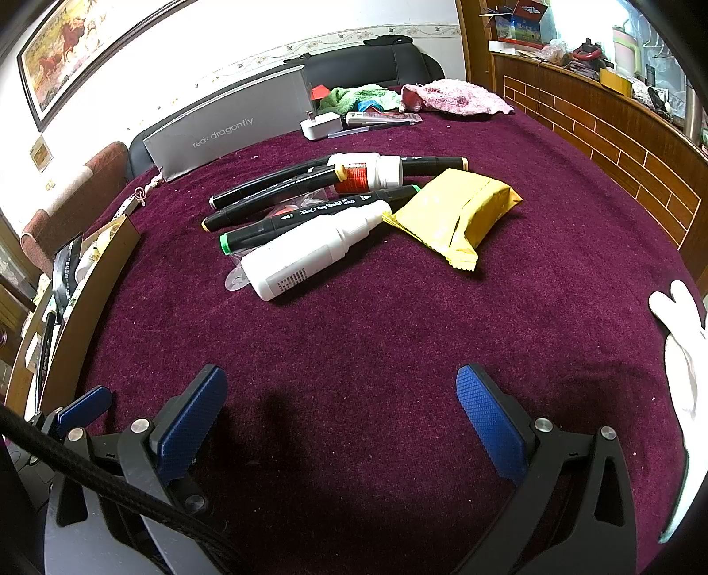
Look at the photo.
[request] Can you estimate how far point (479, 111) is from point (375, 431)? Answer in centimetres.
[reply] 38.7 cm
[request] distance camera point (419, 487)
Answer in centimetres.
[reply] 8.5 cm
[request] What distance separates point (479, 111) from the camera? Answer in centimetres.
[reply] 27.4 cm
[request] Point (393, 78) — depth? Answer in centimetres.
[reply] 104.8 cm
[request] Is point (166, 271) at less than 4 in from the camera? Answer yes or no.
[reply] no
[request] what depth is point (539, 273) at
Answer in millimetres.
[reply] 131 mm
